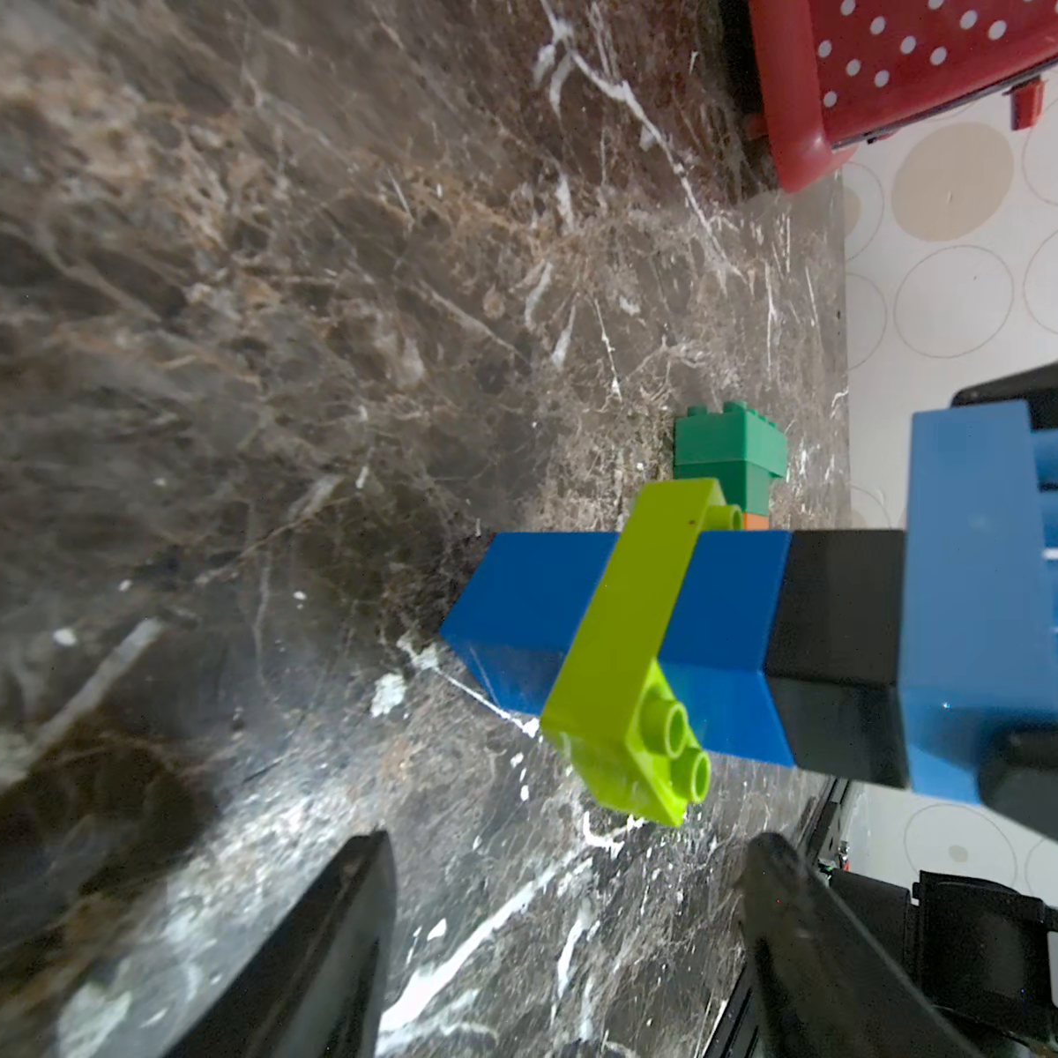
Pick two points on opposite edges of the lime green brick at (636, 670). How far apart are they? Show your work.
Actual size ≈ 6.8 cm
Edge pixels: (617, 811), (662, 482)
Size in pixels = √((662 − 617)² + (811 − 482)²) = 332 px
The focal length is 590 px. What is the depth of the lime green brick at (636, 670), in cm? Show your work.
Distance = focal length × actual size / size in pixels = 590 × 6.8 / 332 = 12.1 cm
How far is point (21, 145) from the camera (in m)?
0.080
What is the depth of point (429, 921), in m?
0.140
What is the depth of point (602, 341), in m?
0.207
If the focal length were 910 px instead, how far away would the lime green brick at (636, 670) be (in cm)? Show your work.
Distance = focal length × actual size / size in pixels = 910 × 6.8 / 332 = 18.6 cm
